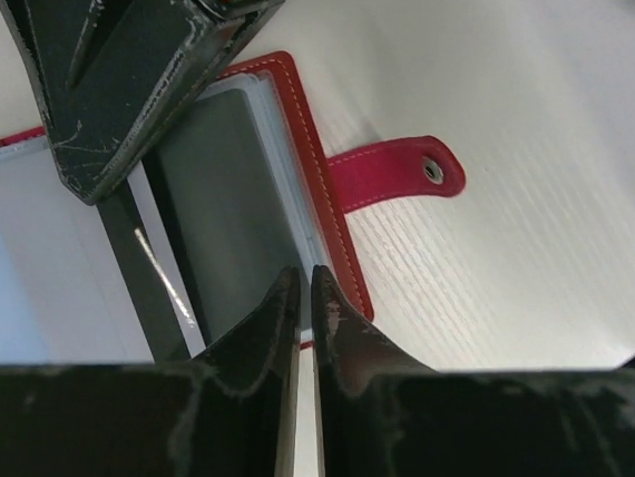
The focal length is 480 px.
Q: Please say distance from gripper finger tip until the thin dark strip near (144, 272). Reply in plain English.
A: 55mm in a straight line.
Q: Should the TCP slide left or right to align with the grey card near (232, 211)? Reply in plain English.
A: It's left for the grey card near (232, 211).
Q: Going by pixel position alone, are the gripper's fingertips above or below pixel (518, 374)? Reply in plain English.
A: In the shot, the gripper's fingertips are above pixel (518, 374).
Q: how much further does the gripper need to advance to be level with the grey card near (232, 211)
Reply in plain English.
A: 25mm forward.
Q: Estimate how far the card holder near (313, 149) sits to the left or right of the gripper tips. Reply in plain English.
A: 3mm to the right or so.
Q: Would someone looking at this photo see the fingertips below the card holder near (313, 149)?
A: Yes.
